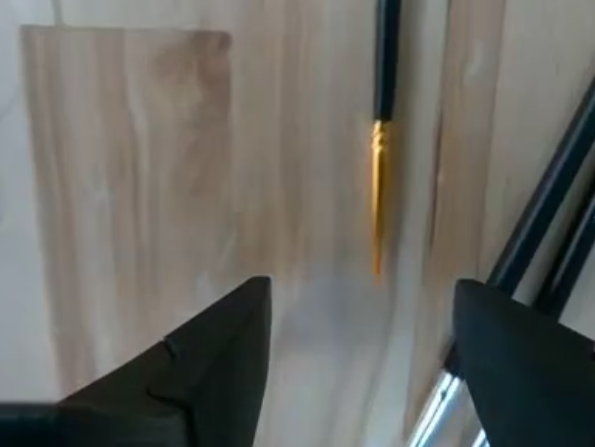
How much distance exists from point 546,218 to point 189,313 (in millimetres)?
85

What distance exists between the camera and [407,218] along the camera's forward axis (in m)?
0.113

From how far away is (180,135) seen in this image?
10.9cm

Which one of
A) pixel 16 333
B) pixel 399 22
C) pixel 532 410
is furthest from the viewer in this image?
pixel 16 333

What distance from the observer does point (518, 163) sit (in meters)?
0.109

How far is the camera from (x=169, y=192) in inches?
4.42

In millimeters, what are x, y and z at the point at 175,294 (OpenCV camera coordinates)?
(-28, 17, 119)

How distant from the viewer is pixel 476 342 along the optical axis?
9.0cm

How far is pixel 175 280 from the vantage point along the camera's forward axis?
118 millimetres

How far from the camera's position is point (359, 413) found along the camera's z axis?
0.414ft

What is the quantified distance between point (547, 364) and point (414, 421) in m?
0.067

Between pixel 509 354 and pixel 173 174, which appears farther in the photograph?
pixel 173 174

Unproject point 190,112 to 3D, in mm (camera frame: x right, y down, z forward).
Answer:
(-23, -24, 108)

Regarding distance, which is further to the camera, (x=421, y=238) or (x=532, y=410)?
(x=421, y=238)

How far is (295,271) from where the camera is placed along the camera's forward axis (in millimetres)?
117

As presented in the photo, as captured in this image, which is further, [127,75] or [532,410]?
[127,75]

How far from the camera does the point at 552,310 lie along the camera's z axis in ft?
0.377

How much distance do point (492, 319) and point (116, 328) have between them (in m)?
0.085

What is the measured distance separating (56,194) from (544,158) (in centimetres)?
10.9

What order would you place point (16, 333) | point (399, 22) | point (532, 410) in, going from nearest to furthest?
point (532, 410) < point (399, 22) < point (16, 333)

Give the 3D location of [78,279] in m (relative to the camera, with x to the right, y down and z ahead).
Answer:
(-0.051, 0.013, 0.118)

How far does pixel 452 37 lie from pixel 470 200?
35 mm
